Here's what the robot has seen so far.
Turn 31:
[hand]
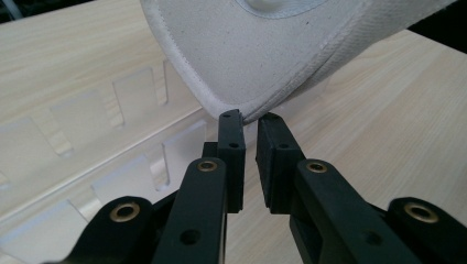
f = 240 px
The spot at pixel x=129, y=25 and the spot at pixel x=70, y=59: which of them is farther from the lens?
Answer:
The spot at pixel x=129, y=25
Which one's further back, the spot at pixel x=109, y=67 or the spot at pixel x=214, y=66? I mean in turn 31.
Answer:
The spot at pixel x=109, y=67
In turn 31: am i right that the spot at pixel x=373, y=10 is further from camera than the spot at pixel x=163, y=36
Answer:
No
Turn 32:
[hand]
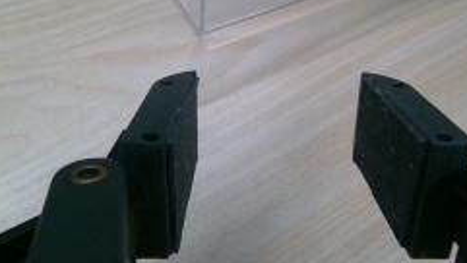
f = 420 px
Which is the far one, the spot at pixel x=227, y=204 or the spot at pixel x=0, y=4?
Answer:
The spot at pixel x=0, y=4
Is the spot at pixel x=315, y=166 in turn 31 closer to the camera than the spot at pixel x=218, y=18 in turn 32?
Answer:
Yes
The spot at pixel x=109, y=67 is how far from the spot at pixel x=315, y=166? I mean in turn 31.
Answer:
274 mm
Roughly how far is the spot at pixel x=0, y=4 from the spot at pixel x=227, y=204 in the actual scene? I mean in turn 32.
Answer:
129 mm
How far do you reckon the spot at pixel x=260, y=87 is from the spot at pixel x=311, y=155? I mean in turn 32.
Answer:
35 mm
